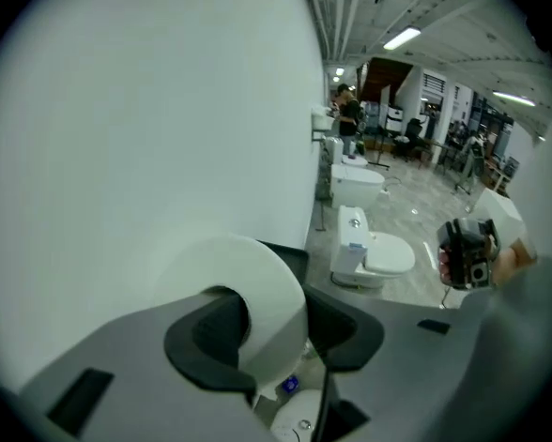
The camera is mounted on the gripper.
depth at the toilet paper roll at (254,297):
0.076m.
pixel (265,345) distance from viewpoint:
0.069m.
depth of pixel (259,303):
0.075m.
